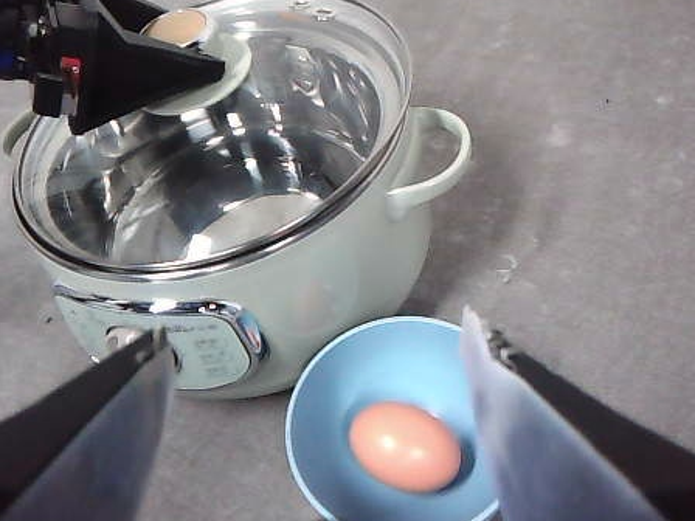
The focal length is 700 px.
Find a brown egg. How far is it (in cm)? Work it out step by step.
Position in the image: (405, 447)
Opposite edges: (352, 420), (457, 473)
Size in the image = sqrt((457 - 352)**2 + (473 - 420)**2) = 118 px
Physical size ~ 6.0 cm
Distance from the camera = focal length * physical size / size in the image = 700 * 6.0 / 118 = 35.6 cm
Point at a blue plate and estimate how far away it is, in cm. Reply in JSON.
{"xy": [320, 397], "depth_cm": 37.9}
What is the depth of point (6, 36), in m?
0.326
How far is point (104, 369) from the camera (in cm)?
10.6
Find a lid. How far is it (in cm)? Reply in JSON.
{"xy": [264, 135], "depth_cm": 52.0}
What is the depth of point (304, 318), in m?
0.373
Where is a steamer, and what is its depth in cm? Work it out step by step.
Position in the image: (388, 244)
Opposite edges: (64, 319), (410, 67)
Size in the image = sqrt((410 - 64)**2 + (319 - 67)**2) = 428 px
Physical size ~ 23.8 cm
Distance from the camera = focal length * physical size / size in the image = 700 * 23.8 / 428 = 38.9 cm
